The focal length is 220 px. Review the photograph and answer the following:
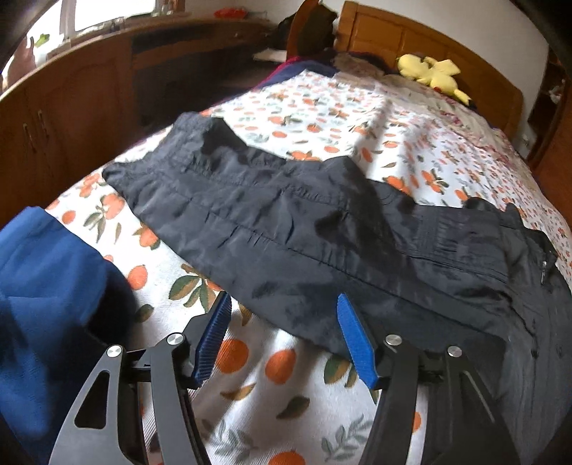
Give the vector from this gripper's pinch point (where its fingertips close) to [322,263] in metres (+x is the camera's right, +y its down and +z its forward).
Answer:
(0.024, -0.021, 0.005)

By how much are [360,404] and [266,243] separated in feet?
0.403

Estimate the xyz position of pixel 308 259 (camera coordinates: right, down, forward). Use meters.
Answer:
(0.015, 0.012, 0.139)

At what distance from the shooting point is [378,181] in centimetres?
21.5

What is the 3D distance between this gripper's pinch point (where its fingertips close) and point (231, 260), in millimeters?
41

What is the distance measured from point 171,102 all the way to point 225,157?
2.749ft

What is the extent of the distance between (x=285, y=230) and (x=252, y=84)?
2.525 ft

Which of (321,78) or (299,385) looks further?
(321,78)

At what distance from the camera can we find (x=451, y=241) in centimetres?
15.9

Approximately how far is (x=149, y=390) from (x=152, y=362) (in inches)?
2.43

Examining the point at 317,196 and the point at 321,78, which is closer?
the point at 317,196

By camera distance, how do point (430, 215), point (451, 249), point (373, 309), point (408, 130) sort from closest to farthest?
point (373, 309) → point (451, 249) → point (430, 215) → point (408, 130)

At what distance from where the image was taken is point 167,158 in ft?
0.660

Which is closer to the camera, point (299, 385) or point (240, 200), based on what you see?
point (299, 385)

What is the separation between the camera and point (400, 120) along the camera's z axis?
0.379m

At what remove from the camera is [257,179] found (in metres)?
0.183

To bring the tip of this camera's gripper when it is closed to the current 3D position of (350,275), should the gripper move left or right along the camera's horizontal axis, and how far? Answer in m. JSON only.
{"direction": "right", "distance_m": 0.041}

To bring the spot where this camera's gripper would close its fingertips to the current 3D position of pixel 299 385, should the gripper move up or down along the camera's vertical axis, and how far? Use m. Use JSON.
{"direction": "down", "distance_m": 0.047}

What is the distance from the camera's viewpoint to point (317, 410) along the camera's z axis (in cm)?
9.9

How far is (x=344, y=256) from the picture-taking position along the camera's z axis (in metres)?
0.136

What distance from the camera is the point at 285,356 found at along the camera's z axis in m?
0.110

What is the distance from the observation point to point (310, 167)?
0.685ft

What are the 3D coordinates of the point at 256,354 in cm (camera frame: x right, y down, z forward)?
(-1.5, 6.3, 10.9)

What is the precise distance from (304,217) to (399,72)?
140.8 centimetres

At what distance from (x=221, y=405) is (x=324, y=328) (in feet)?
0.240

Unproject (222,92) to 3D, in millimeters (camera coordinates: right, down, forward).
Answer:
(-237, -569, 684)

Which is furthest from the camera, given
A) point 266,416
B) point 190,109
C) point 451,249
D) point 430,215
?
point 190,109
